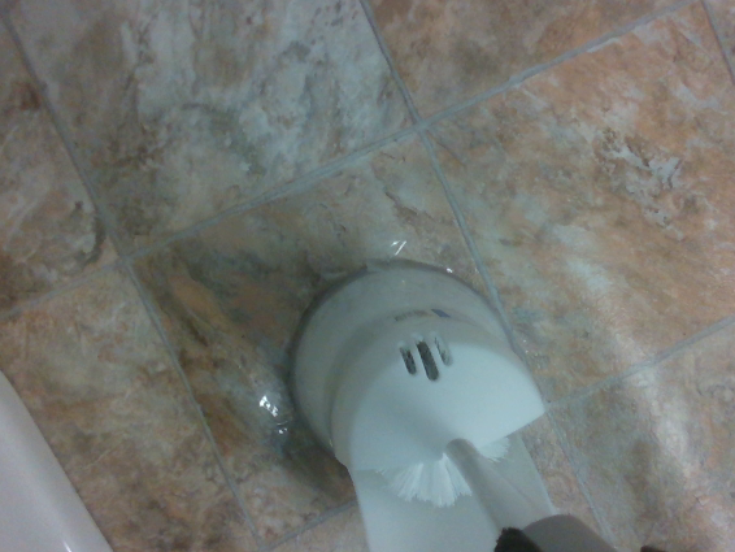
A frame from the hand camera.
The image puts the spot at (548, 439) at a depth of 0.507 meters.
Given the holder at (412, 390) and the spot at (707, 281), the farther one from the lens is the spot at (707, 281).
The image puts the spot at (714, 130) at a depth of 0.500 meters.
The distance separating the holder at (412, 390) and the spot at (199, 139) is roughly 0.234 meters.
